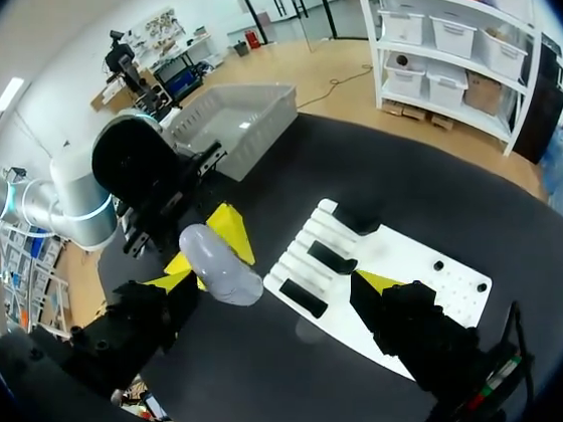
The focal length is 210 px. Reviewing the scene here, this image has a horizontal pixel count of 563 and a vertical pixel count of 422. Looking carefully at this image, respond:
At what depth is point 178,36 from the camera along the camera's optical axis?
271.8cm

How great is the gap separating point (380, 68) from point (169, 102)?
3.034 m

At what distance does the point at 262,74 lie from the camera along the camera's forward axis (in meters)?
2.437

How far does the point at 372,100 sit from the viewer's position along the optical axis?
4.980ft

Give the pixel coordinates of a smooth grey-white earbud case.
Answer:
[217,264]

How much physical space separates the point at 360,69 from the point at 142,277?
2503mm

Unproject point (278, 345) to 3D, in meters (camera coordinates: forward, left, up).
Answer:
(0.241, 0.004, -0.178)

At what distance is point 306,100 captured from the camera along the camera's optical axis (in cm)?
179.3

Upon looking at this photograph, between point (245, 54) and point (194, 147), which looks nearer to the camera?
point (194, 147)

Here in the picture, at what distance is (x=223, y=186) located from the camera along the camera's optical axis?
0.416 m

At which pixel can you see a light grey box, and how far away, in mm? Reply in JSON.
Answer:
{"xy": [235, 126], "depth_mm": 526}

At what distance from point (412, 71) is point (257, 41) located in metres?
3.627

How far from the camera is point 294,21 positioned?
2.614m

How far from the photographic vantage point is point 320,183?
34.5 centimetres

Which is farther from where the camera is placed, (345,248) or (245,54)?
(245,54)

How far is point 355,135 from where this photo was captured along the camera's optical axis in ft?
1.226

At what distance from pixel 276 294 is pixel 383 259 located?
148 mm

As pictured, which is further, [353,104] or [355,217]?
[353,104]

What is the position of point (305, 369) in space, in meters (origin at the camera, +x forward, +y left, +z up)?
(0.214, -0.029, -0.202)
